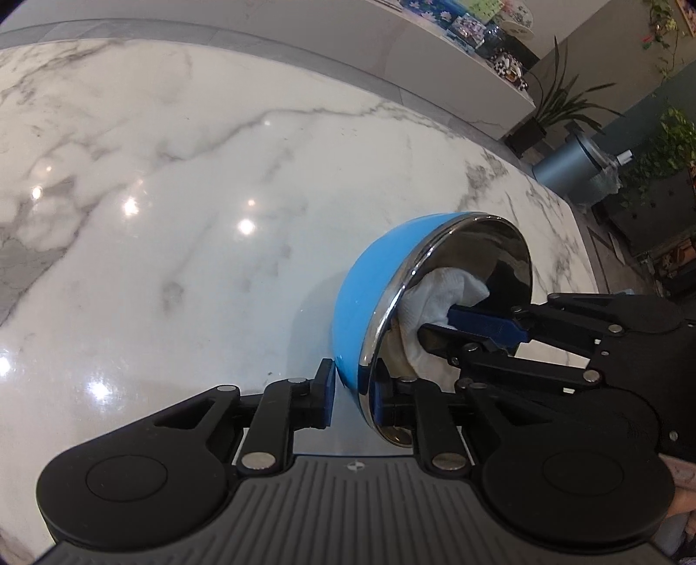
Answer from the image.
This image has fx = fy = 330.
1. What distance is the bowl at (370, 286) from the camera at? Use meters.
0.125 m
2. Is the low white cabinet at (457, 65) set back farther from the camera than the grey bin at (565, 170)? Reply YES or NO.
NO
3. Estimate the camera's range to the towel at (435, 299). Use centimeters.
18.9 cm
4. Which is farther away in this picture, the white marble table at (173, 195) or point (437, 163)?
point (437, 163)
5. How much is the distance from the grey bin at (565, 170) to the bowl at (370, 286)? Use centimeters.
181.2 cm
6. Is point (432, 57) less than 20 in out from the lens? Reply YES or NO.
NO
